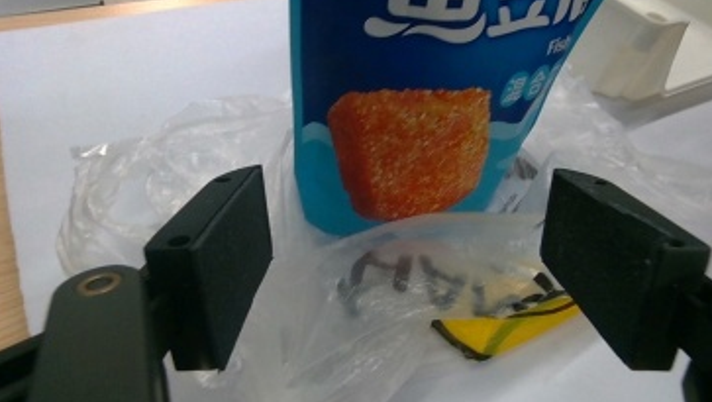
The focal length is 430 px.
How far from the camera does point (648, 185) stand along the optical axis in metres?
0.30

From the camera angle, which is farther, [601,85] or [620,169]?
[601,85]

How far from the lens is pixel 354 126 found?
0.584ft

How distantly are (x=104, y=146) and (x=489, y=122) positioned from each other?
23.7 centimetres

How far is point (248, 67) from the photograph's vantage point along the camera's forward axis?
1.152 feet

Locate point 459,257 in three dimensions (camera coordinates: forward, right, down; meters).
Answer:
(0.189, 0.047, 0.026)

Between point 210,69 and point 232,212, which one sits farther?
point 210,69

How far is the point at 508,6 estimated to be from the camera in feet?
0.51

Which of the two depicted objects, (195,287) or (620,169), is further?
(620,169)

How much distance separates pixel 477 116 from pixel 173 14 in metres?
0.33

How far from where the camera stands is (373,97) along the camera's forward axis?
6.60 inches

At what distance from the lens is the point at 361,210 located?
0.22 metres

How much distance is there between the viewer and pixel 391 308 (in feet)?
0.54

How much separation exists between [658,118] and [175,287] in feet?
1.40

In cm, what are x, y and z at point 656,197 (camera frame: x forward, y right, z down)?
(29.6, 21.8, -0.3)

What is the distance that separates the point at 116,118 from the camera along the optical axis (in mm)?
299

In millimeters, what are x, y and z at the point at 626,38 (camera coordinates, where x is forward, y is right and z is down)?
(324, 214, -129)

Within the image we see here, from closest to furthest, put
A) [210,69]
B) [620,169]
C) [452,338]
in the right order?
[452,338], [620,169], [210,69]

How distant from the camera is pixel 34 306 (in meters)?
0.21

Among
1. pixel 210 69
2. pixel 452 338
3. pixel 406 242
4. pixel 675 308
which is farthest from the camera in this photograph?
pixel 210 69

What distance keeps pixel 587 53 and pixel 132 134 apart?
1.195ft

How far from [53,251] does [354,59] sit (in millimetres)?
192

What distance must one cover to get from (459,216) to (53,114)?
0.909 feet
